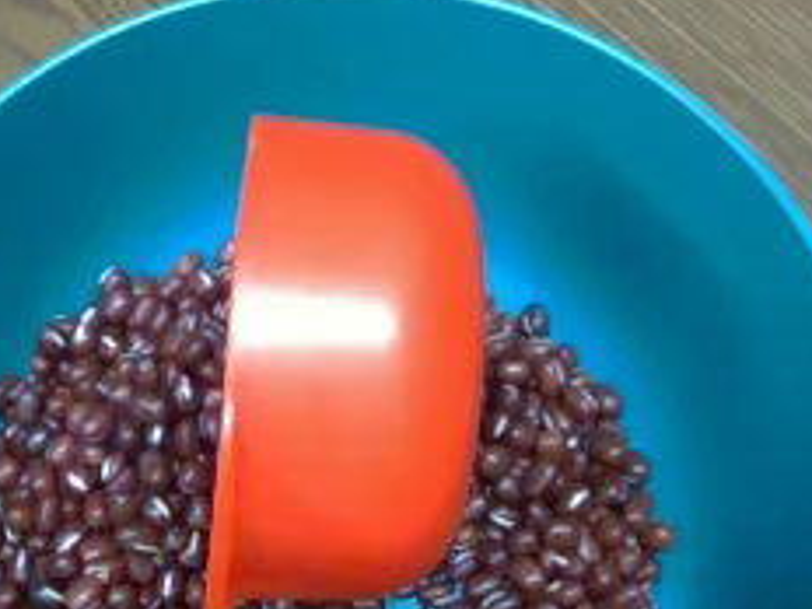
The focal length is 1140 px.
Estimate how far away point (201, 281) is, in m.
0.239
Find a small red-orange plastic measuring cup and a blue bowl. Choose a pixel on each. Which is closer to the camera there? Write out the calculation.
Small red-orange plastic measuring cup: at (358, 271), depth ≈ 11.3 cm
Blue bowl: at (656, 236), depth ≈ 20.5 cm
Comparison: 11.3 < 20.5
Closer to the camera: small red-orange plastic measuring cup
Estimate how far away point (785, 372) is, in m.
0.185
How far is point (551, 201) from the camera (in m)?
0.222
